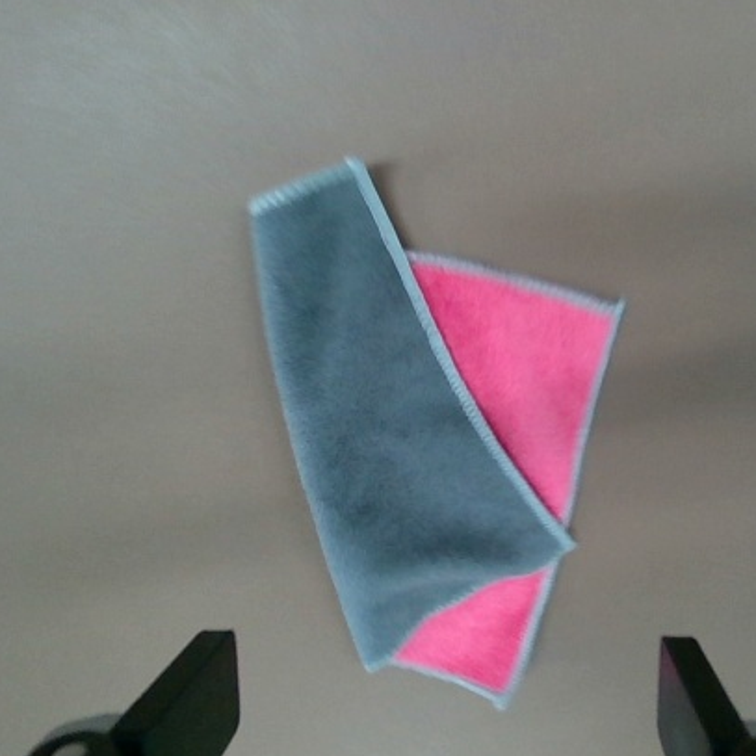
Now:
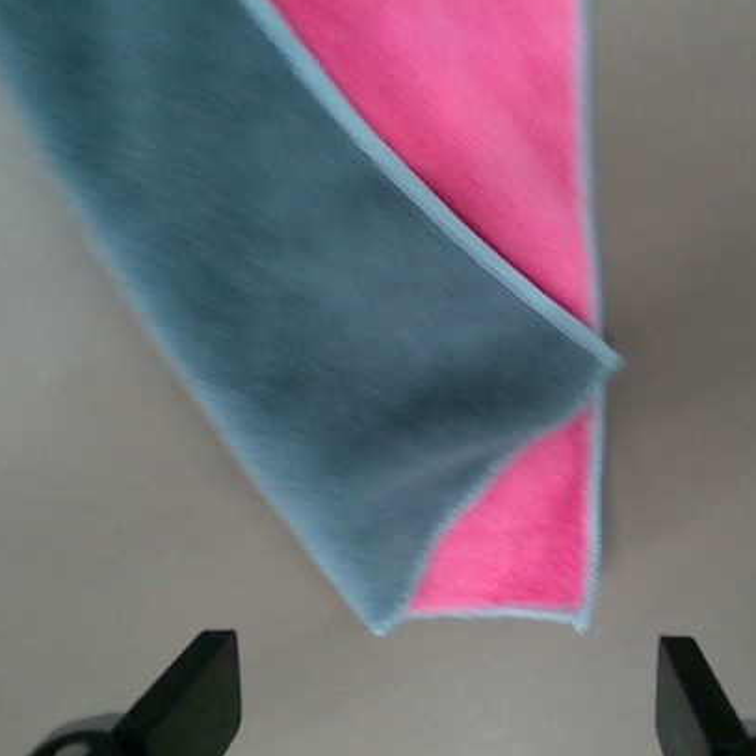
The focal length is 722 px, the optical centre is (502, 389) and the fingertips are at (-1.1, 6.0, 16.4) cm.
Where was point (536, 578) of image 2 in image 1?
[480, 664]
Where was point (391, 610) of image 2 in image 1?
[381, 657]
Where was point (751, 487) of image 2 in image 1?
[639, 645]
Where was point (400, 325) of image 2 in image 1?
[443, 490]
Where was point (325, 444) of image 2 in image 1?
[375, 552]
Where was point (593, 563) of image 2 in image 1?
[519, 667]
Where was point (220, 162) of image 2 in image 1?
[369, 381]
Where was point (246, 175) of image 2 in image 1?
[382, 390]
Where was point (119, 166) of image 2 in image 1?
[314, 377]
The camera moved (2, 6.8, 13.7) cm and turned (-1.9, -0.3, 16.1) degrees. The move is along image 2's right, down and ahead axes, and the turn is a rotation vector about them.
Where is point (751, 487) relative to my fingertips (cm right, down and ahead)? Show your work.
Match in image 1: (639, 645)
Lens distortion: small
With the camera's turn undone = (639, 645) rotated by (1.9, 0.3, -16.1) degrees = (703, 571)
Disparity in y = 571 - 487 = 84 px
Pixels from centre = 571 - 389 = 182 px
Depth = (focal length * move down - pixels from centre * move ahead) / disparity = (722 * 6.8 - 182 * 13.7) / 84 = (4909.6 - 2493.4) / 84 = 2416.2 / 84 = 28.8 cm
Right of the camera = (x - centre x) * depth / focal length = (751 - 502) * 28.8 / 722 = 9.9 cm
Down from the camera = (y - centre y) * depth / focal length = (487 - 389) * 28.8 / 722 = 3.9 cm
Offset = (right, down, depth) - fingertips = (9.9, 3.9, 28.8) - (-1.1, 6.0, 16.4) = (11.0, -2.1, 12.4) cm
Between the fingers? no
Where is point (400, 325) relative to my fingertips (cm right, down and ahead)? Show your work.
Match in image 1: (443, 490)
Lens distortion: small
With the camera's turn undone = (443, 490) rotated by (1.9, 0.3, -16.1) degrees = (474, 478)
Disparity in y = 478 - 325 = 153 px
Pixels from centre = 478 - 389 = 89 px
Depth = (focal length * move down - pixels from centre * move ahead) / disparity = (722 * 6.8 - 89 * 13.7) / 153 = (4909.6 - 1219.3) / 153 = 3690.3 / 153 = 24.1 cm
Right of the camera = (x - centre x) * depth / focal length = (400 - 502) * 24.1 / 722 = -3.4 cm
Down from the camera = (y - centre y) * depth / focal length = (325 - 389) * 24.1 / 722 = -2.1 cm
Offset = (right, down, depth) - fingertips = (-3.4, -2.1, 24.1) - (-1.1, 6.0, 16.4) = (-2.3, -8.1, 7.7) cm
Between the fingers? no
